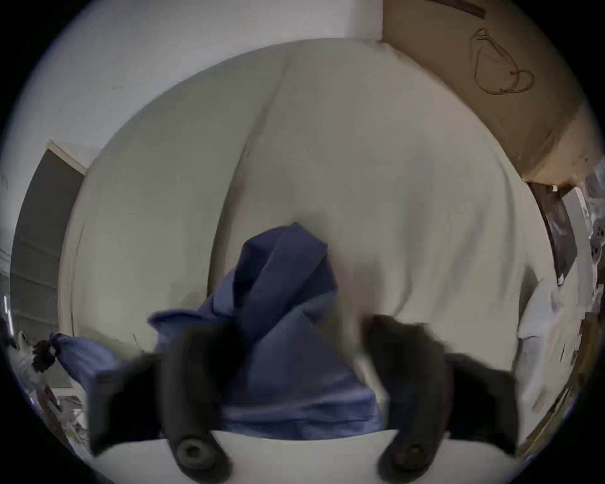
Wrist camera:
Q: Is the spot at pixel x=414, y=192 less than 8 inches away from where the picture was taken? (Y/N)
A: Y
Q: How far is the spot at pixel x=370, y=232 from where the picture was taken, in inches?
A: The depth is 4.3 inches.
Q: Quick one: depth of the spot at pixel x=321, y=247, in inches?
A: Around 4.4 inches.
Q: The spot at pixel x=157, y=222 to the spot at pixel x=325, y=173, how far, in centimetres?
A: It comes to 16.8 centimetres.
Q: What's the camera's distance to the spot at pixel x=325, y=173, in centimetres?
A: Roughly 12.6 centimetres.
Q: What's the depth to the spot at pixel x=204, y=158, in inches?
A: Estimated at 6.0 inches.
